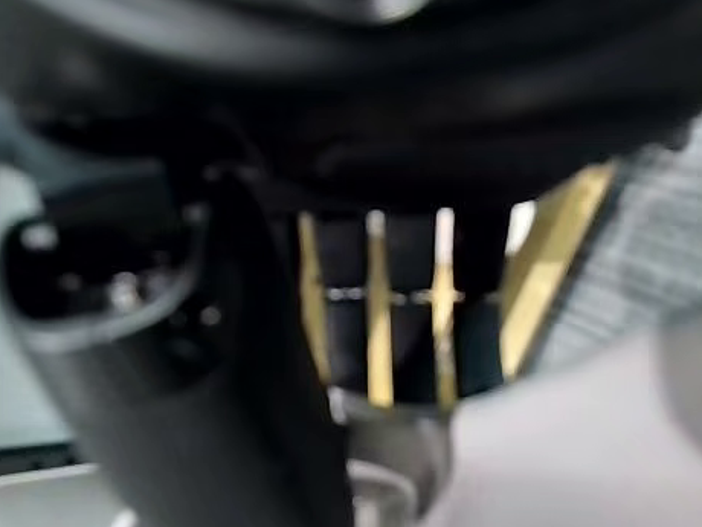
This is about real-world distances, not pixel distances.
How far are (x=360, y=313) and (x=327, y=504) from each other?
0.071m

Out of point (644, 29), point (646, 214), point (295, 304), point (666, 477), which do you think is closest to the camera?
point (644, 29)

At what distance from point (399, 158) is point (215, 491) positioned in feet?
0.163

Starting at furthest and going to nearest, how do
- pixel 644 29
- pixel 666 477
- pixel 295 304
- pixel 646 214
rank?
pixel 646 214, pixel 666 477, pixel 295 304, pixel 644 29

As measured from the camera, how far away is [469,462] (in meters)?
0.095

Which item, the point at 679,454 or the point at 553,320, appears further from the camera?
the point at 553,320

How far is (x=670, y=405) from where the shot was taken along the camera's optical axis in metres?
0.095

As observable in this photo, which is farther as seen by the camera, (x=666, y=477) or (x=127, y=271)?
(x=666, y=477)

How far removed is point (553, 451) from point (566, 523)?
1.5 cm

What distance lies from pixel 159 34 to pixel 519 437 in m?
0.095

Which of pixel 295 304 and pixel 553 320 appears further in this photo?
pixel 553 320

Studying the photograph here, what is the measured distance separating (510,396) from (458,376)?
0.063ft

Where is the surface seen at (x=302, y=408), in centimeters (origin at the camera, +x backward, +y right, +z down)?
(-6.5, -0.7, 2.1)

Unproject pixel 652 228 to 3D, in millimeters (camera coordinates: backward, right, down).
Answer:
(-521, 359, -43)

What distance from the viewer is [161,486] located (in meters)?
0.061

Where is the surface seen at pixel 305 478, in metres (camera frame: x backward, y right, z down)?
(-0.066, -0.007, 0.032)

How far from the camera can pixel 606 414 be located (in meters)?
0.097

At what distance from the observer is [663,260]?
1.660 feet

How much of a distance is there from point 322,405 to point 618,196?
1.955 ft

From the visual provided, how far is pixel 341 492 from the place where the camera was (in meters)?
0.074

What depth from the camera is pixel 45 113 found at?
5.4cm

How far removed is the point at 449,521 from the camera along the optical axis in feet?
0.292

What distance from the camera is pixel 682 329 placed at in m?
0.105
